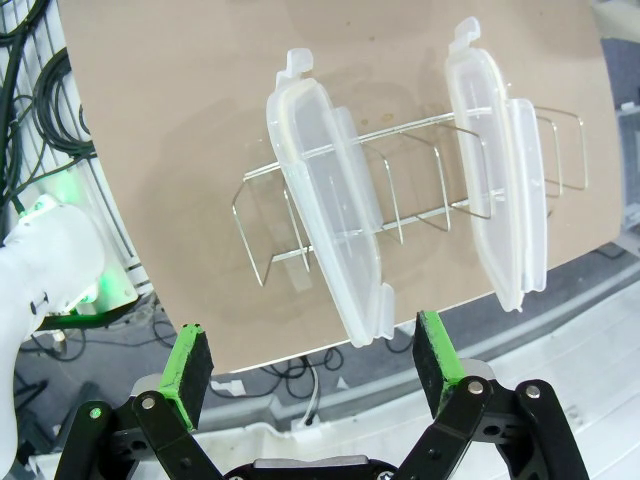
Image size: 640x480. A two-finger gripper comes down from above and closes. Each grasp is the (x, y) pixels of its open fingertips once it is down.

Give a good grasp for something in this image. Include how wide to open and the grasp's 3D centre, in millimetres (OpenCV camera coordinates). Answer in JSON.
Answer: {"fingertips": [[451, 129], [549, 200]], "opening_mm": 89, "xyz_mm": [115, -50, 201]}

